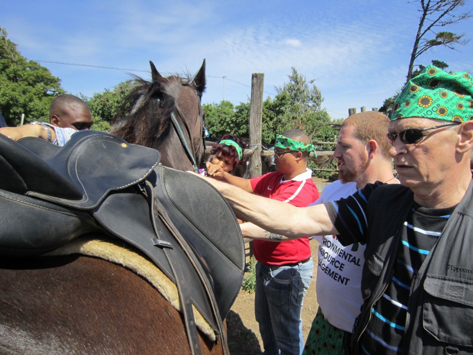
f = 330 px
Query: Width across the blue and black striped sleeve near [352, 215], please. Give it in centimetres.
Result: 16.5
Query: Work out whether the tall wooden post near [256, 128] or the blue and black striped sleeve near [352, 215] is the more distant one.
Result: tall wooden post
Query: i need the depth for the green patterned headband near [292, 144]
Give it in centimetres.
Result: 136.1
